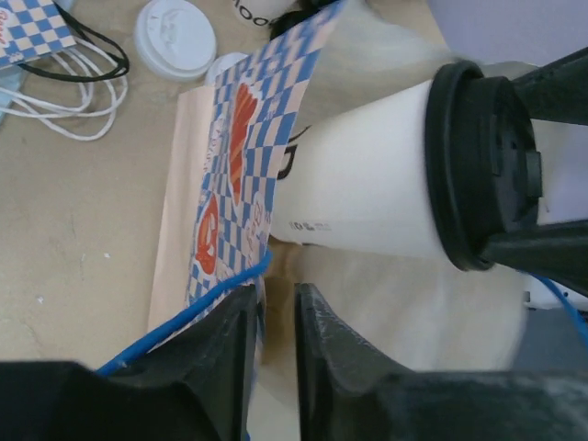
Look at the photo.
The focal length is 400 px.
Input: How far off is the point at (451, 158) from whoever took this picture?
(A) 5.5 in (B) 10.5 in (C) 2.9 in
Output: (A) 5.5 in
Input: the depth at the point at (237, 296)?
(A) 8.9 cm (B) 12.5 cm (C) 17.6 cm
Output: (B) 12.5 cm
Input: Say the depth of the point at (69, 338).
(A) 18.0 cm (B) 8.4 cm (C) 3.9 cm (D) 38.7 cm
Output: (D) 38.7 cm
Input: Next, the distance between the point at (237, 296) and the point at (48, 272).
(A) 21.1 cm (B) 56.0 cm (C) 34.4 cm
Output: (C) 34.4 cm
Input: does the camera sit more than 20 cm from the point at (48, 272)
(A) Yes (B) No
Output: (A) Yes
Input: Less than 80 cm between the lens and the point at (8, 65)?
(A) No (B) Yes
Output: (B) Yes
